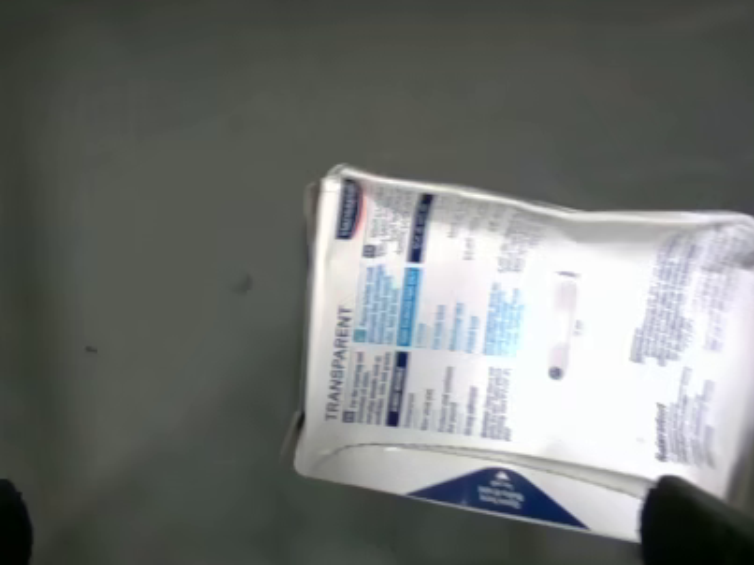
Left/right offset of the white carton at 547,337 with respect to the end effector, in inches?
The side offset from the fingertips to the white carton at 547,337 works out to 2.3 in to the right.

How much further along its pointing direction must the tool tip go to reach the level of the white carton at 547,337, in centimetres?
Looking down the gripper's axis, the fingertips are behind the white carton at 547,337 by 7.2 cm.

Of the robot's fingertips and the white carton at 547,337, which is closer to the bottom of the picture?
The robot's fingertips are closer to the bottom edge than the white carton at 547,337.

